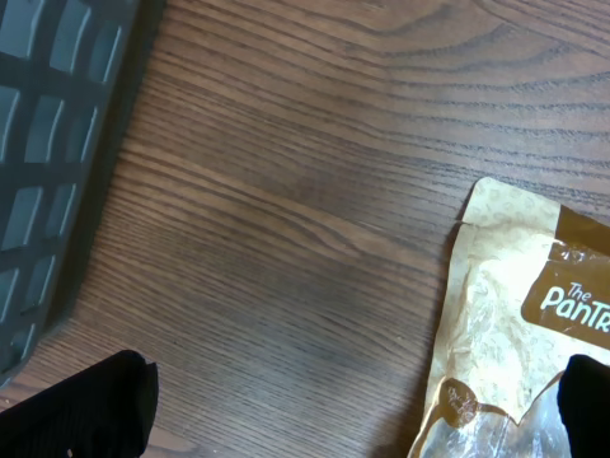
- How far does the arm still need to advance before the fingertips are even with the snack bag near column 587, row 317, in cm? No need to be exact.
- 10 cm
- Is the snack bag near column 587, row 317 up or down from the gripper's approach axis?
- Down
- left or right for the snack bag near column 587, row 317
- Right
